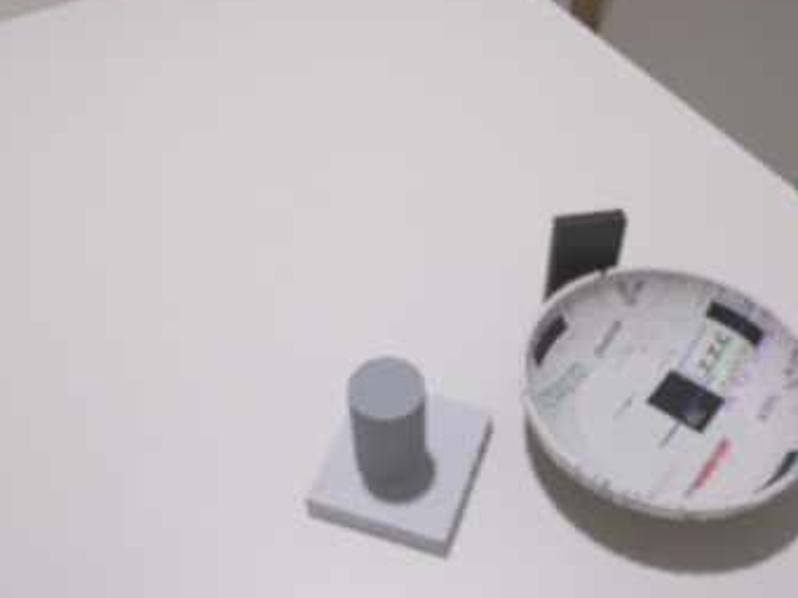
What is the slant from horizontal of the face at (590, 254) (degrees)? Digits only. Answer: 90
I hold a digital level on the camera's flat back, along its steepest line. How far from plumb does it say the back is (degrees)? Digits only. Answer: 48
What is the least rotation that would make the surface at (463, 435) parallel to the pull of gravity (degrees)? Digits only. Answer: 90
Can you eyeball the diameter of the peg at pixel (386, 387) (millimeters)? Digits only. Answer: 40
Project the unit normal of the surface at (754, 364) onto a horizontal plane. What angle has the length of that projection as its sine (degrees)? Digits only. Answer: 42
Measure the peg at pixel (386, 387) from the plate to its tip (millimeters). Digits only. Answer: 62
